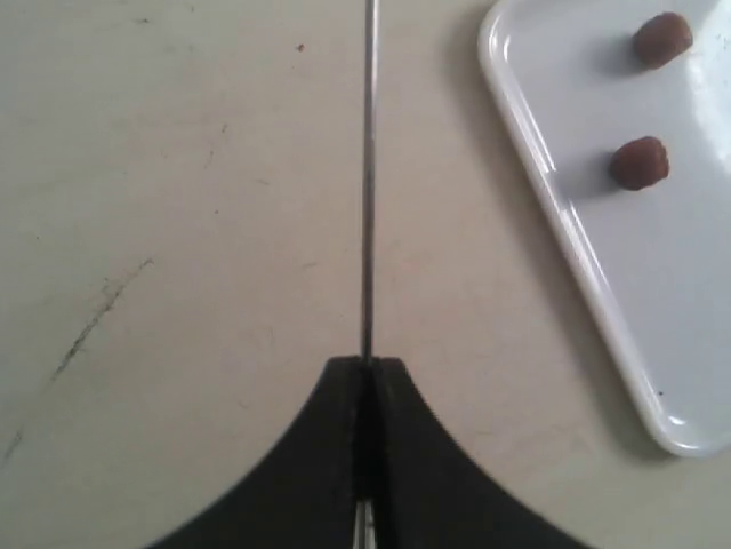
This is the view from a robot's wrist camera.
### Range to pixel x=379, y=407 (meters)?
The range from the camera to pixel x=379, y=407 is 0.094 meters.

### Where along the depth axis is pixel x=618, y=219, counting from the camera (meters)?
The depth of pixel x=618, y=219 is 0.300 meters.

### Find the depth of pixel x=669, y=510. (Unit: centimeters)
Pixel x=669, y=510 has a depth from the camera of 30.4 centimeters.

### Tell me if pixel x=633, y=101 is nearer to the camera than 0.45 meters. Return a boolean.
true

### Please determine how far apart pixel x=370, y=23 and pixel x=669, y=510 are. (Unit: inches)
Straight-line distance, pixel x=370, y=23 to pixel x=669, y=510: 11.8 inches.

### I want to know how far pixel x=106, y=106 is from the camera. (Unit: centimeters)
The distance between the lens and pixel x=106, y=106 is 25.5 centimeters.

